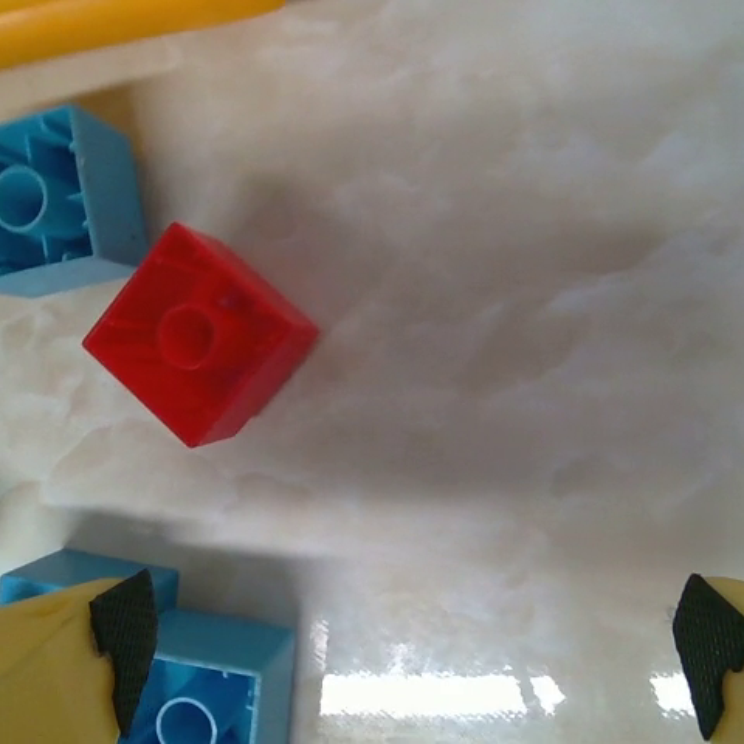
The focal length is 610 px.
If the camera photo were rotated 180 degrees, which side of the red brick located at (200, 334) would the blue brick located at (37, 194) appear on: right or left? Right.
From the camera's view, is the claim 'the blue brick located at (37, 194) is not left of the red brick located at (200, 334)' mistaken? Yes.
Using screen coordinates where y increases downward, is the dy needed to move a cursor from the blue brick located at (37, 194) to the red brick located at (200, 334) negative or positive? Positive.
